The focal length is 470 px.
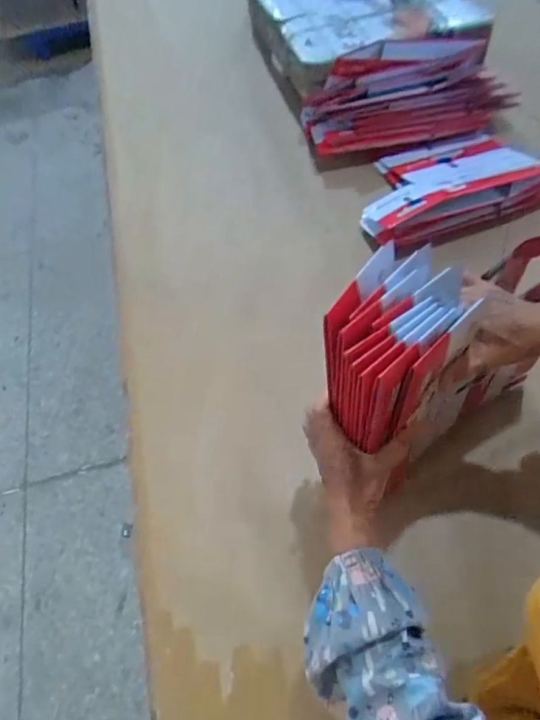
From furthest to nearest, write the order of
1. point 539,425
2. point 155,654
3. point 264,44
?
point 264,44
point 539,425
point 155,654

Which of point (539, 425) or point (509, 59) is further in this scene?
point (509, 59)

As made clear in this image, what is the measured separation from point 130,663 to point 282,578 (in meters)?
0.778

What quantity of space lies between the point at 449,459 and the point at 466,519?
0.079m

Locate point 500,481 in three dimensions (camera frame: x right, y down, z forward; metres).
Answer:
(0.311, 0.164, 0.635)

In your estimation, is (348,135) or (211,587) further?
(348,135)

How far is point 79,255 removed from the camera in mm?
1738

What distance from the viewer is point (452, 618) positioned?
593mm

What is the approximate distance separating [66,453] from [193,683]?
3.351 feet

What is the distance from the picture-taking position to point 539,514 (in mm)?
614

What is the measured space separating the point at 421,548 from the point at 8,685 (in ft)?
3.646

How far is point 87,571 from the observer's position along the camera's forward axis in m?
1.253

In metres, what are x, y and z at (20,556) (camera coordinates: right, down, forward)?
(-0.676, 0.532, 1.275)

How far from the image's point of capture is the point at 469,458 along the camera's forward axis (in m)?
0.643

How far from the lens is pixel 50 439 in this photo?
1.452 m

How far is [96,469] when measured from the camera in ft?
4.578

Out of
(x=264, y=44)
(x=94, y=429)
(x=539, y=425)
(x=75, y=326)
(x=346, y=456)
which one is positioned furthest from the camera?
(x=75, y=326)

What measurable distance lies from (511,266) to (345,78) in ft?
1.898

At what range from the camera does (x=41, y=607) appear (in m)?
1.211

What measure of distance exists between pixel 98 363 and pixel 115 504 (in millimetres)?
481

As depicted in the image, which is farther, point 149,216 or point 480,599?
point 149,216

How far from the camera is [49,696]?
1109 mm

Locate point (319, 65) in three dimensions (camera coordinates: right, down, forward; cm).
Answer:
(9.9, -59.0, 94.2)
